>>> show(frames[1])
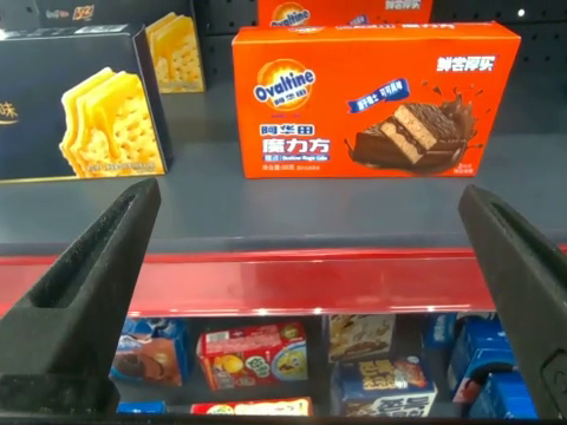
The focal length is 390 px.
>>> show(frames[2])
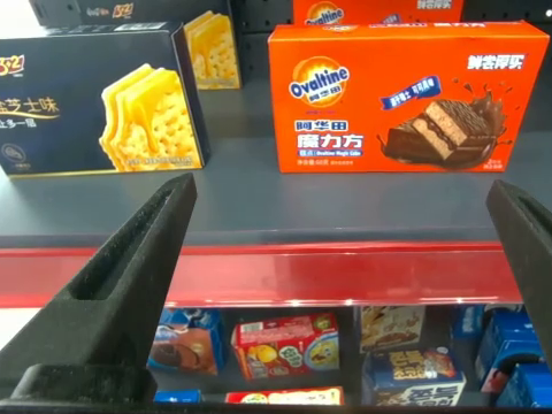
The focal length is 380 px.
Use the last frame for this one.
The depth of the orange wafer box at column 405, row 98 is 26 centimetres.
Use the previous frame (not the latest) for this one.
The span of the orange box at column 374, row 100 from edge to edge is 10 centimetres.
